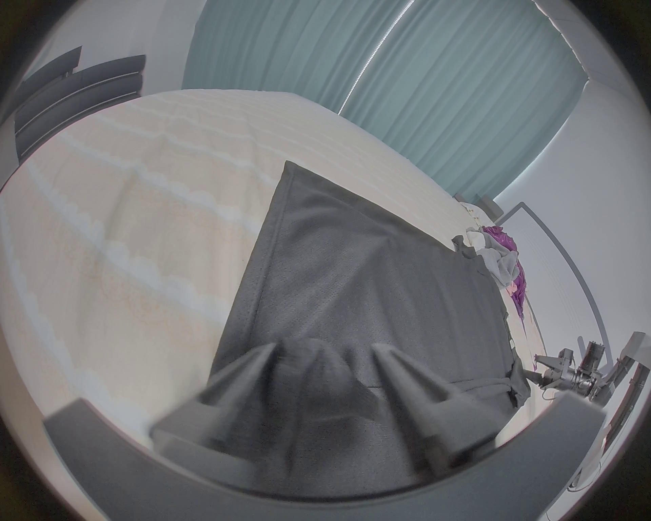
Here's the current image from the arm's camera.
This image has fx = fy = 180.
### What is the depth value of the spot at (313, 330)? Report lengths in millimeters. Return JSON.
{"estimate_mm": 110}

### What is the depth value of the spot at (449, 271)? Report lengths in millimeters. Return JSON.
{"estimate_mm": 281}

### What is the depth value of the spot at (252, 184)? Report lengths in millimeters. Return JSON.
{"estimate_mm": 170}

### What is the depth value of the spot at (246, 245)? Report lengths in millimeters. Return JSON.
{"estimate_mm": 128}

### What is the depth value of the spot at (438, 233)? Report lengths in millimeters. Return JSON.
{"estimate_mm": 383}

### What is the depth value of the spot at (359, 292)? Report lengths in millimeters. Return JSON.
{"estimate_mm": 147}

